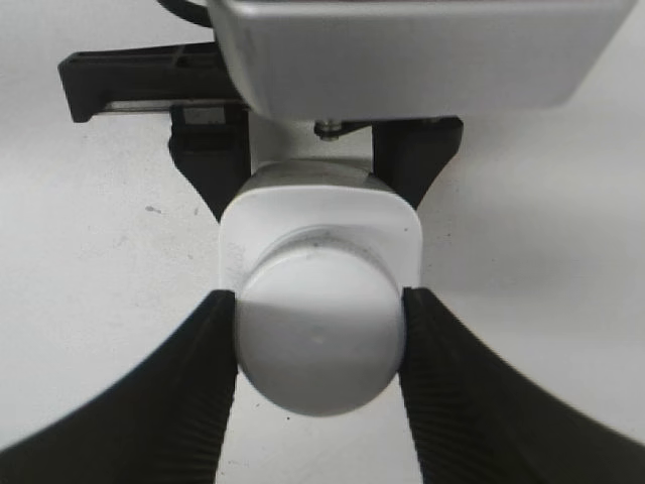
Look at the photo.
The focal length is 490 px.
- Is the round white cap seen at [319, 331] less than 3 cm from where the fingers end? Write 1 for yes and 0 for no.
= 1
